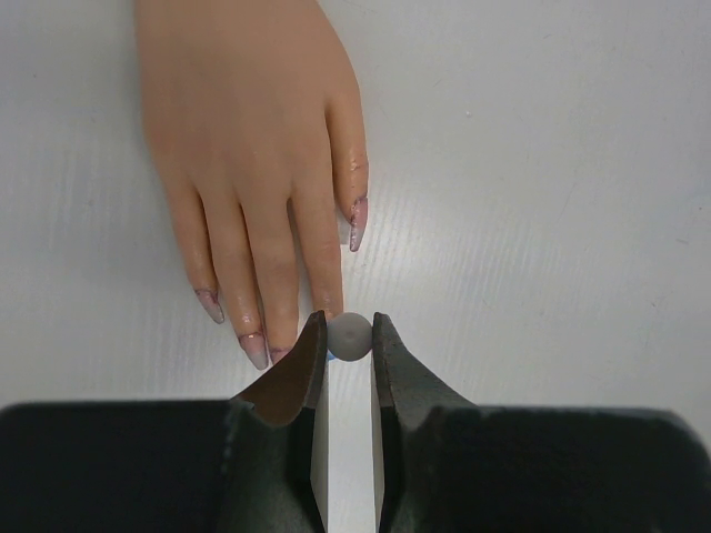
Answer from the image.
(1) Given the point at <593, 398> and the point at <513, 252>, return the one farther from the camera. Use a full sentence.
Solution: Comparing how far the point at <593, 398> and the point at <513, 252> are from the camera, the farther is the point at <593, 398>.
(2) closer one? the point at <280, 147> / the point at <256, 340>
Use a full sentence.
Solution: From the camera's viewpoint, the closer of the point at <280, 147> and the point at <256, 340> is the point at <280, 147>.
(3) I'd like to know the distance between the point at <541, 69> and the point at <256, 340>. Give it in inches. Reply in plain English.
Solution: Straight-line distance, the point at <541, 69> to the point at <256, 340>: 7.6 inches.
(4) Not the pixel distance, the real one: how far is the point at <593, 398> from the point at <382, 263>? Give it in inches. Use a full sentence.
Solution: As the crow flies, the point at <593, 398> to the point at <382, 263> is 6.8 inches.
